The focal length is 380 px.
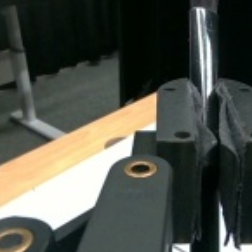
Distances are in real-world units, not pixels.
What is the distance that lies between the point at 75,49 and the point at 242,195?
8.569 feet

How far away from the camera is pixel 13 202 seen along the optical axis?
0.406 metres

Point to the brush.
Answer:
(202, 40)

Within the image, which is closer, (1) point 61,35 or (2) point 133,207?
(2) point 133,207

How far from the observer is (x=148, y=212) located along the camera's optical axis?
63mm

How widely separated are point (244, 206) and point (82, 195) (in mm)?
340

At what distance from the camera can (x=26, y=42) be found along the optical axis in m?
2.356

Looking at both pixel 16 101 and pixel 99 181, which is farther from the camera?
pixel 16 101

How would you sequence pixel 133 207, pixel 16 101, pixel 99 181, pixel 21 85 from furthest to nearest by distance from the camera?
pixel 16 101, pixel 21 85, pixel 99 181, pixel 133 207

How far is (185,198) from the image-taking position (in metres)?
0.083

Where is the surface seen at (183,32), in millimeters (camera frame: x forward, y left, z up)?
(1417, -221, 357)

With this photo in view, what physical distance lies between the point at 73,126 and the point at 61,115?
0.143 m

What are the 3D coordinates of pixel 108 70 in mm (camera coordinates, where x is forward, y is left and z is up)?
(2716, 113, 395)

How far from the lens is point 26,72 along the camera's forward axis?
6.048 ft

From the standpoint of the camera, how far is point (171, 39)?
141.7 cm

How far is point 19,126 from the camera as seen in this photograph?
2.046 meters

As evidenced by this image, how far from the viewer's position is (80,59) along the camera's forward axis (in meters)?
2.676

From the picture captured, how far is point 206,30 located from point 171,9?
131.8 cm
